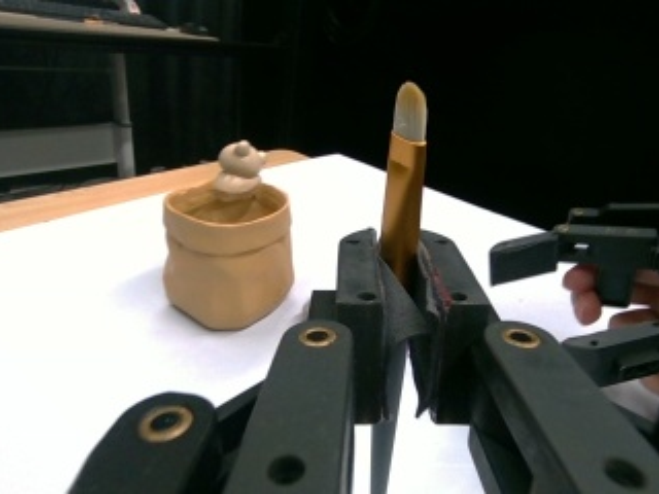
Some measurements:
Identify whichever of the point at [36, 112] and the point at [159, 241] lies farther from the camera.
The point at [36, 112].

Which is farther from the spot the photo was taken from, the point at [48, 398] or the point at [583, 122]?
The point at [583, 122].

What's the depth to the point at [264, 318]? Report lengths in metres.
Approximately 0.306 meters.

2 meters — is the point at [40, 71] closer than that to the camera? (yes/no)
Yes.

